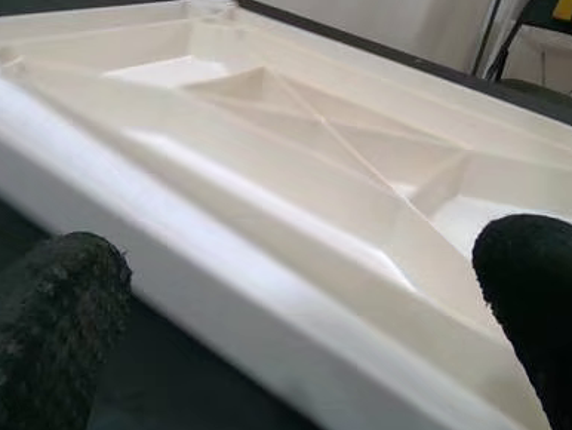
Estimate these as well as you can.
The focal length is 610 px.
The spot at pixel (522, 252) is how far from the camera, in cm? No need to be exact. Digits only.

9

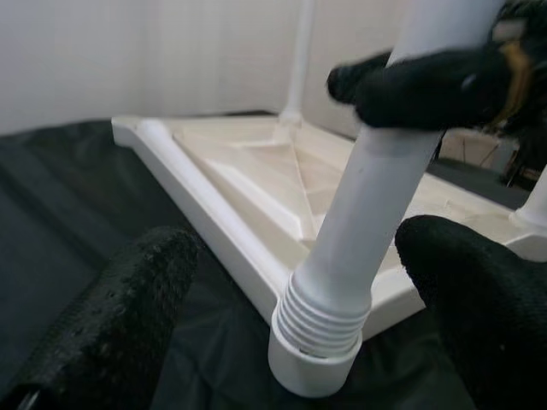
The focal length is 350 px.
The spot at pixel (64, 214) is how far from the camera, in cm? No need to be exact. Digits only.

37

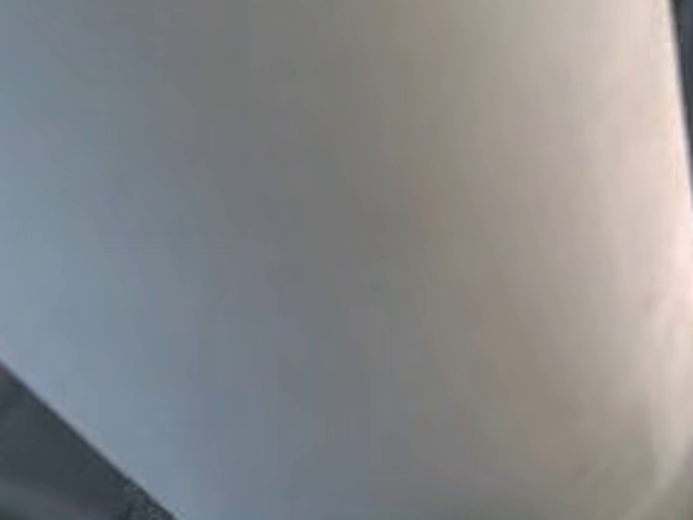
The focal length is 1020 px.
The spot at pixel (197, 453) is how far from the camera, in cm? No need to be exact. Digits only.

7

